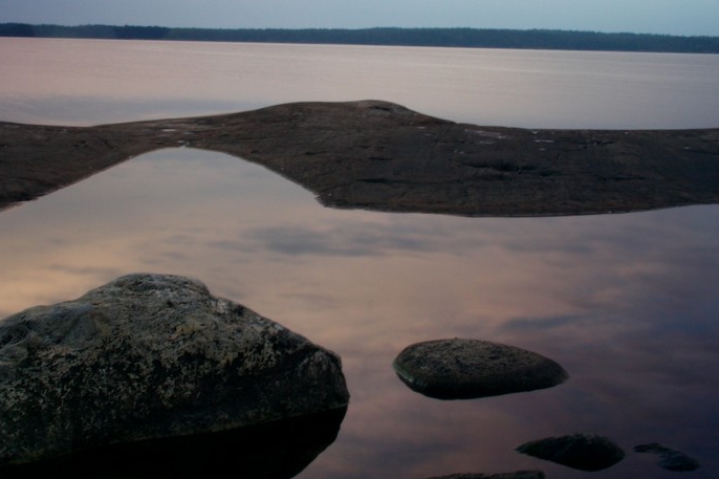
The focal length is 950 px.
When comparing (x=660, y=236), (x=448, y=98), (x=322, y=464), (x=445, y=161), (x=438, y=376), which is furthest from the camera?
(x=448, y=98)

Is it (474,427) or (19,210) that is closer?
(474,427)

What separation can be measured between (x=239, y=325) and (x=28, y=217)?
19.0ft

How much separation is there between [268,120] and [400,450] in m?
12.9

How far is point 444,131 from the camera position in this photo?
1524 centimetres

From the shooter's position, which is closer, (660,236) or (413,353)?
(413,353)

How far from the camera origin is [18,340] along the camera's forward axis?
5.34 meters

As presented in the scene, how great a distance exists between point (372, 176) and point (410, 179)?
21.5 inches

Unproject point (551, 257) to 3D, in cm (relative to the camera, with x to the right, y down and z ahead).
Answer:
(192, 17, 958)

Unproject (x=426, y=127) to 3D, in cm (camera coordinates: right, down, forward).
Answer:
(110, -186, 1561)

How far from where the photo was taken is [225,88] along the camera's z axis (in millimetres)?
45898

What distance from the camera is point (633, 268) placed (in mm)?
9242

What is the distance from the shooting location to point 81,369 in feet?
17.3

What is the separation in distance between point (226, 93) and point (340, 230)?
32.3 metres

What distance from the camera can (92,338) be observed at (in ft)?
17.7

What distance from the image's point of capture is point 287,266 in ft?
29.2

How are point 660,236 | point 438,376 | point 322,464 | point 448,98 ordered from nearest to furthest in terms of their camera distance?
point 322,464 < point 438,376 < point 660,236 < point 448,98

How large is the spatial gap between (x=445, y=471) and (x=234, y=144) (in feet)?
38.3

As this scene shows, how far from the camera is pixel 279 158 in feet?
48.4

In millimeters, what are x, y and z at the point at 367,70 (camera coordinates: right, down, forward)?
(627, -13471, 74991)

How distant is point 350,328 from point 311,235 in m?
3.09

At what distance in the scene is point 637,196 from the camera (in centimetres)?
1265

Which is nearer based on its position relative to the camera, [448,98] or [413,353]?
[413,353]
